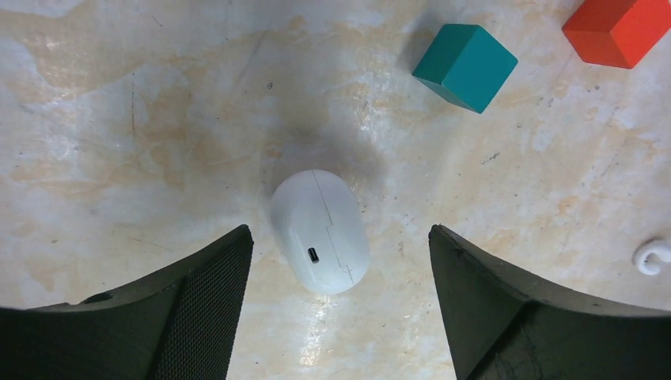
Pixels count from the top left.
For someone facing the lens head-on, which arm, right or left, could reach the teal cube located at <467, 65> without crossing their body?
Left

If the red cube located at <613, 28> gets towed away from the middle of the image, which side goes first, left or right?
Right

If this image were rotated 180 degrees, which side of the gripper would the teal cube located at <467, 65> be on, right or left?
Left

Scanning sideways across the image, starting from which edge, right or left, would the red cube located at <613, 28> turn up later?
Left

